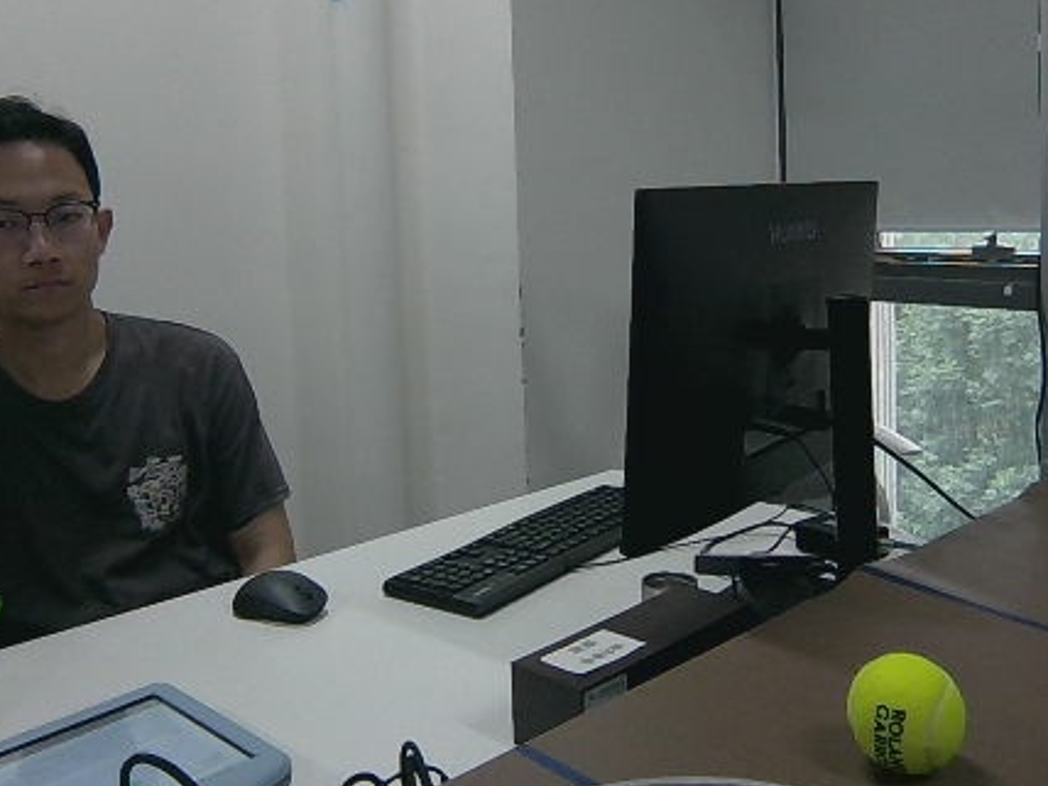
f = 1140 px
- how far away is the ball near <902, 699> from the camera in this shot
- Around 0.663 m.
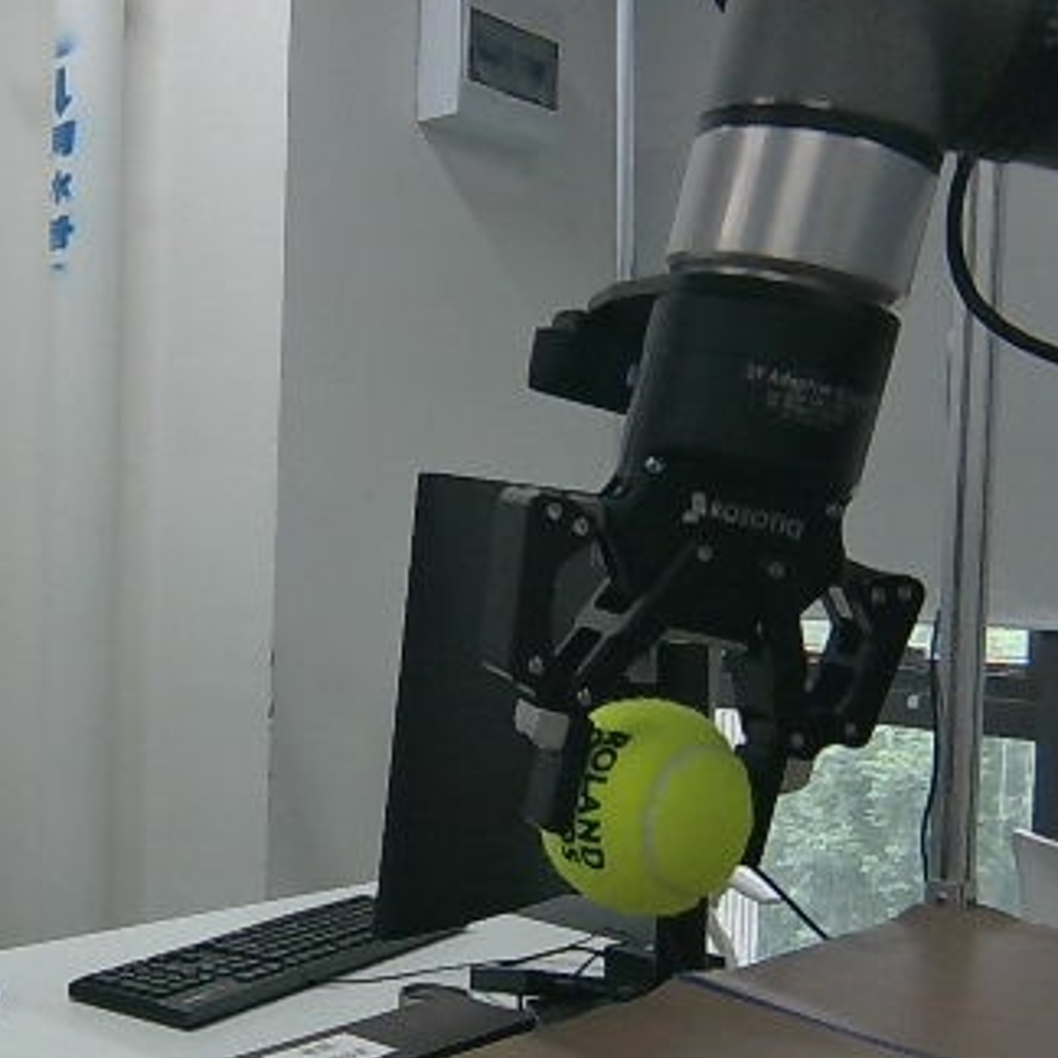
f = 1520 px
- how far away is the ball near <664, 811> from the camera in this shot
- Around 0.446 m.
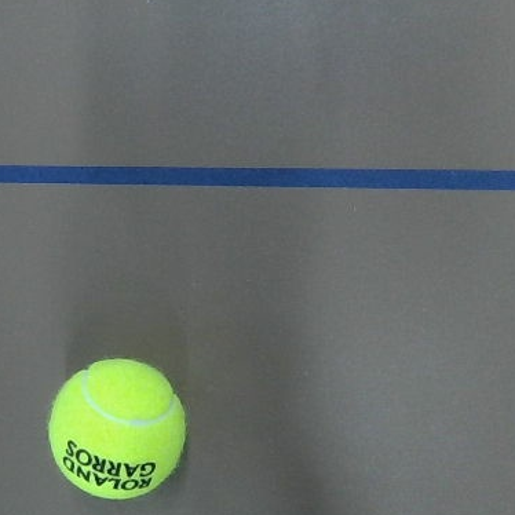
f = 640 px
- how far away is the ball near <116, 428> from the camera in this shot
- Around 0.298 m.
